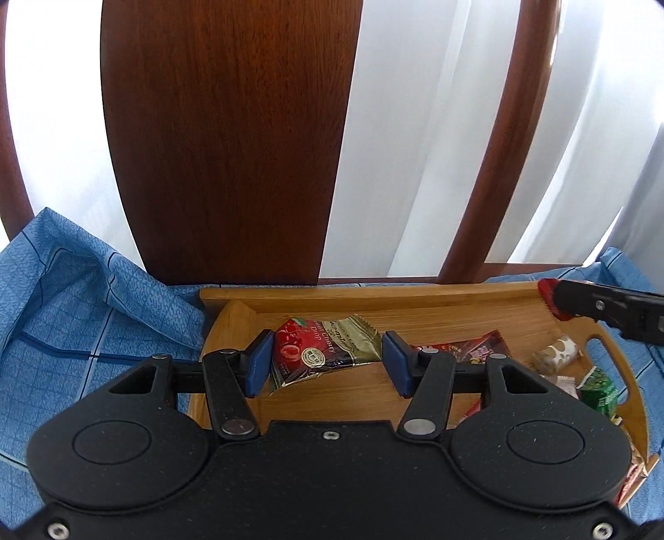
Q1. Range to pixel (x=193, y=136)? Roughly is fine.
A1. 14 centimetres.

Q2. Please compute the straight-line distance between pixel (x=388, y=142) and pixel (x=510, y=223). Roughly is fine.
A2. 19 centimetres.

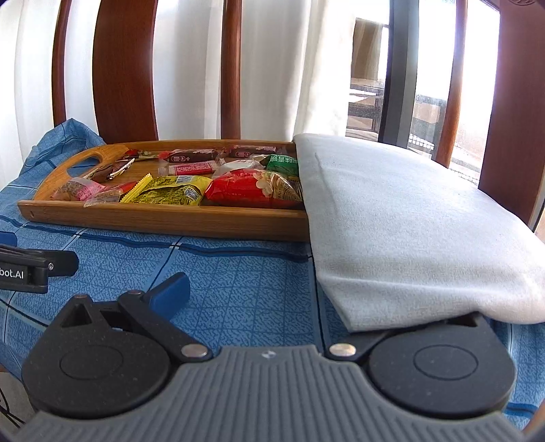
Q3. Range to pixel (x=189, y=137)? Roughly is fine.
A3. 47 centimetres.

Q4. Please compute the straight-line distance between pixel (x=235, y=322) and pixel (x=252, y=113). Roughly is fine.
A4. 42 centimetres.

